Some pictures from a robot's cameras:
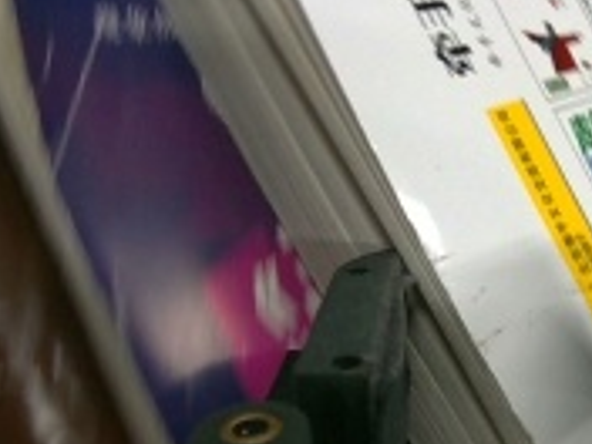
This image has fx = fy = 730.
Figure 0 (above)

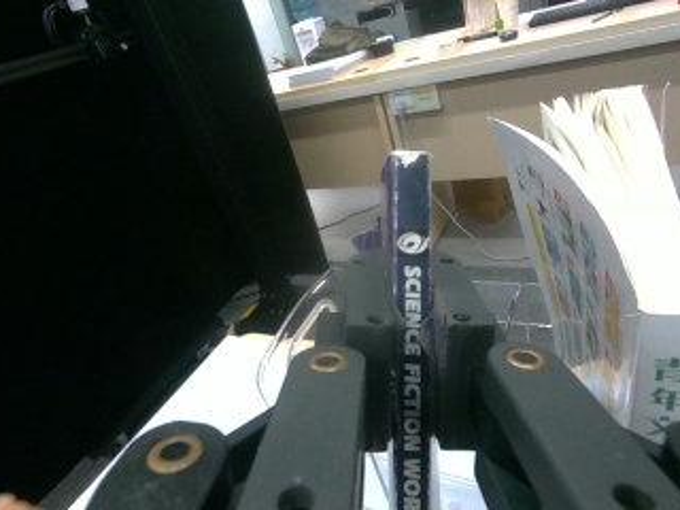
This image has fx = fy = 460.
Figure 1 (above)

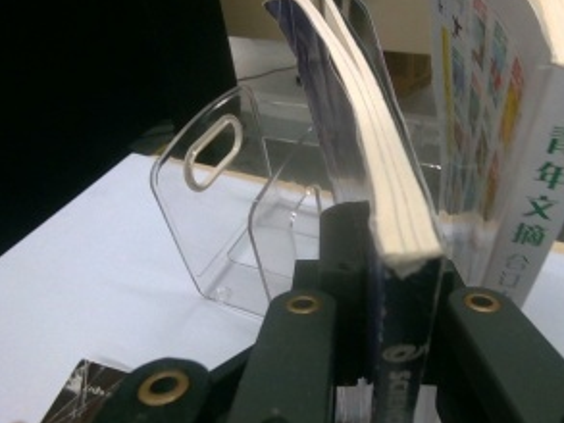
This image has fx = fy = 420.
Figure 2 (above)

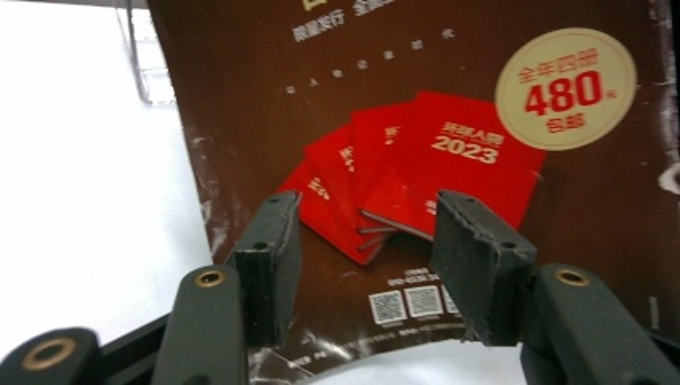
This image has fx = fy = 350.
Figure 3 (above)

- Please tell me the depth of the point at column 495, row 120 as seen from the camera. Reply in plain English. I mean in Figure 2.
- About 0.154 m from the camera.
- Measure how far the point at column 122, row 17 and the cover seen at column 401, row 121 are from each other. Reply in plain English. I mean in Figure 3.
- Looks like 0.334 m.
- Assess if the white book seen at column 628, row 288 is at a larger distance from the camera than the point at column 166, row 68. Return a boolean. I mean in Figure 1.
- False
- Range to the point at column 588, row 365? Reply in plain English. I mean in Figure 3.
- Estimated at 0.047 m.
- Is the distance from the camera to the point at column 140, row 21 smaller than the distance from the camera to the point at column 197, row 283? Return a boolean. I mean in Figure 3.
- False
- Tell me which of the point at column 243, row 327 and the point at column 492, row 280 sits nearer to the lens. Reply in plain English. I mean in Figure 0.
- The point at column 492, row 280.
